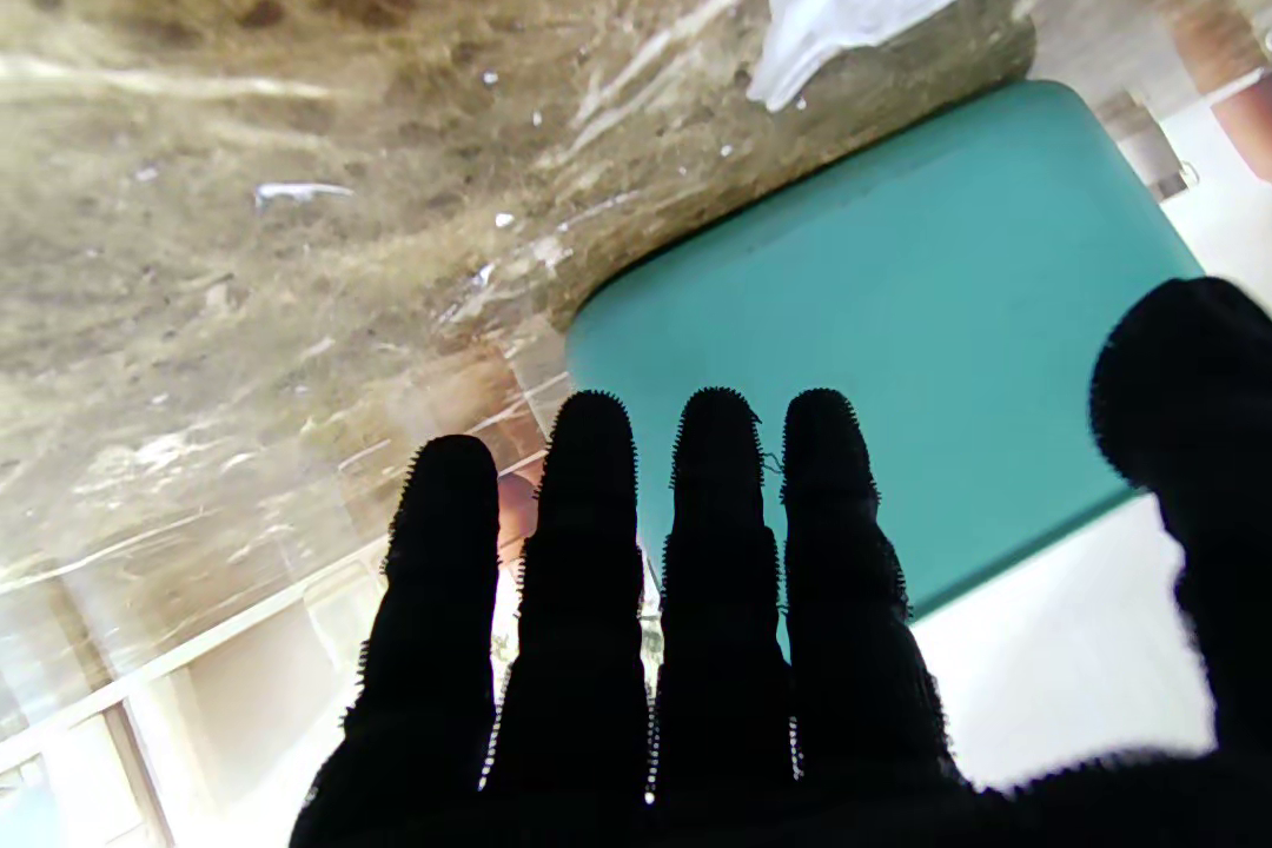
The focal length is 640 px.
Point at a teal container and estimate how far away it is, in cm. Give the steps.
Pixel: (920, 284)
Endpoints: (805, 179), (1003, 566)
Span in pixels = √((1003 - 805)² + (566 - 179)²) = 435 px
True span ≈ 14.7 cm
Distance = focal length · true span / span in pixels = 640 · 14.7 / 435 = 21.6 cm
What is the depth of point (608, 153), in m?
0.154
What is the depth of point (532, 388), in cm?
31.5
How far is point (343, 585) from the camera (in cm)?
57.1
